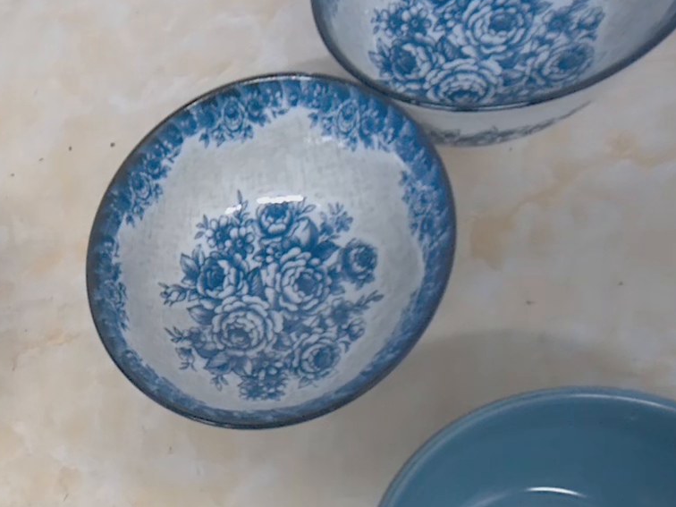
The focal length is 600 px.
The point at column 601, row 257 appears at a camera distance of 0.262 meters.
The point at column 405, row 395 appears at a camera distance of 0.241 meters.
The point at column 37, row 285 appears at a camera distance of 0.262 meters.
The point at column 46, row 360 appears at a camera distance of 0.246 meters.
The point at column 308, row 220 appears at a camera distance of 0.262 meters.
The point at column 227, row 459 appears at a camera distance of 0.230 meters.
The direct distance between the point at column 37, row 285 and the point at column 227, row 459 works out to 0.121 meters.
Relative to the camera, the point at column 94, row 259 sits at a depth of 0.209 meters.
